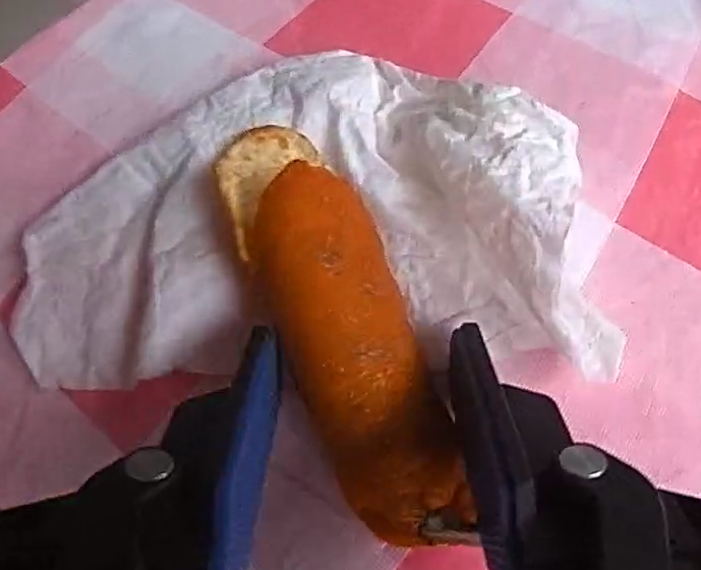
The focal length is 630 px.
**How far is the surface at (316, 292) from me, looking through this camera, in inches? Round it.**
Roughly 4 in

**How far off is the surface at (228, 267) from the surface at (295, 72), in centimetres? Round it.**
Roughly 5 cm

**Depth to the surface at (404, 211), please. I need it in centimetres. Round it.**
Roughly 12 cm

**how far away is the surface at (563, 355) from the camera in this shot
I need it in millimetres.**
Roughly 113 mm

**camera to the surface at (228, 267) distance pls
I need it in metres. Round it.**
Roughly 0.12 m

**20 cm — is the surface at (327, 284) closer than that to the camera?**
Yes

